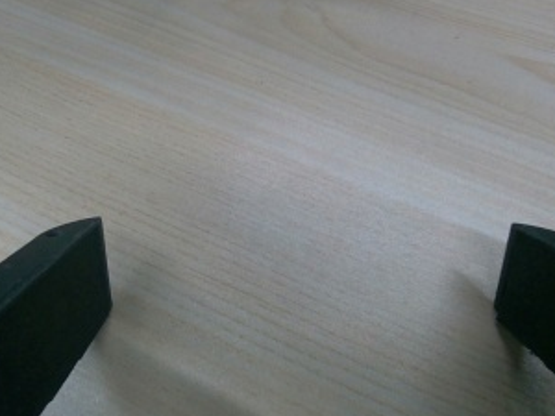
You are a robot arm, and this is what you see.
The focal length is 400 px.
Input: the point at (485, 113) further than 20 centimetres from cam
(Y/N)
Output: N.
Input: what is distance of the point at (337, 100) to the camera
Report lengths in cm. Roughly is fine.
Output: 8 centimetres.
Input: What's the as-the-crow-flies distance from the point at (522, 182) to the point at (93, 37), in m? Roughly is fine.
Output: 0.09 metres.
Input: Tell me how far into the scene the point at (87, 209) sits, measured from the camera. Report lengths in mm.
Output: 67 millimetres.
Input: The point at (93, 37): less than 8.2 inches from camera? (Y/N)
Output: Y.
